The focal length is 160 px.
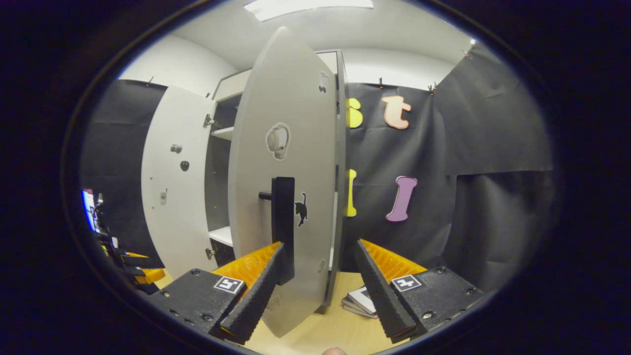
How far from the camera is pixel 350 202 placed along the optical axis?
35.54 inches

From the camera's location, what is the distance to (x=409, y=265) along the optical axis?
8.3cm

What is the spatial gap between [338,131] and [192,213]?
22.53 inches

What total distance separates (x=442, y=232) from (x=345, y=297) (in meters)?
0.74

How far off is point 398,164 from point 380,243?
556 millimetres

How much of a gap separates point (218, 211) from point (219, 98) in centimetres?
54.2

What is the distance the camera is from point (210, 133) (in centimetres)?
50.1

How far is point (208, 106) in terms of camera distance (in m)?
0.45

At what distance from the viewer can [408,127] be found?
0.80 m

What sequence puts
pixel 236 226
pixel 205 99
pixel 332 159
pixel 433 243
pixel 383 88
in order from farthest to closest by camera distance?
pixel 383 88, pixel 433 243, pixel 205 99, pixel 332 159, pixel 236 226

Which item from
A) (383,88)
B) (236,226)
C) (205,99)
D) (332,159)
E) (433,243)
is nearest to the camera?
(236,226)

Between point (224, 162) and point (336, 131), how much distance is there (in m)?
0.52

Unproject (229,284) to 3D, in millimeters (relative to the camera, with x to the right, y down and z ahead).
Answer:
(-49, 66, 61)

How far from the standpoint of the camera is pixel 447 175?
718mm

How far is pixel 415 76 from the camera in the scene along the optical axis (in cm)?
77.9

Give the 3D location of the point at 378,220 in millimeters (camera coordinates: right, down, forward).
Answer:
(368, 265, 860)

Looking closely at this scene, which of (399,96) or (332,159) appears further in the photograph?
(399,96)

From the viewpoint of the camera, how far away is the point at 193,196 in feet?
1.44

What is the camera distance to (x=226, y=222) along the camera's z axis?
2.039ft

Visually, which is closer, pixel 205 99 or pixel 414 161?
pixel 205 99

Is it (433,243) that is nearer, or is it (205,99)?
(205,99)

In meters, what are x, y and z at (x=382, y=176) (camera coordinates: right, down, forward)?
(0.379, -0.030, 0.851)

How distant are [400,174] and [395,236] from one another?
1.407 ft
